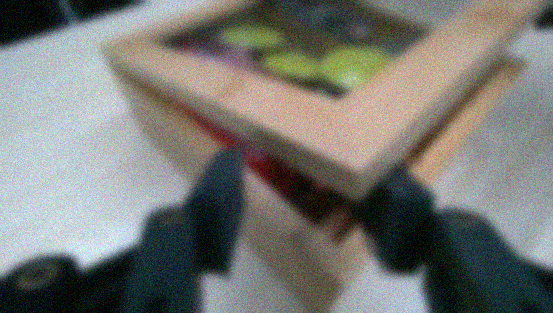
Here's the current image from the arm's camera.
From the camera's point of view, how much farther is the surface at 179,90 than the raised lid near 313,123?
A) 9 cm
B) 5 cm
B

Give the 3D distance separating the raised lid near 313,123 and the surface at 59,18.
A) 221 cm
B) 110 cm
A

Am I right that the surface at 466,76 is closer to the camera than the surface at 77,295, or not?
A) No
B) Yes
A

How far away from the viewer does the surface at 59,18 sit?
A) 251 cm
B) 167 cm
B

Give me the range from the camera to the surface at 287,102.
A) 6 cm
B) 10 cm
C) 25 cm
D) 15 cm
B

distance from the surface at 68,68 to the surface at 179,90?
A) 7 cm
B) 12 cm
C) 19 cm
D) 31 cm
D

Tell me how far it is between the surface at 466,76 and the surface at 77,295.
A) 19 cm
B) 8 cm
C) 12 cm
C

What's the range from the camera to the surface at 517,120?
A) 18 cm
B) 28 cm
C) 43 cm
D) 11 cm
B

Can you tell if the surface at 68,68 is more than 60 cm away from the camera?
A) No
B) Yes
A

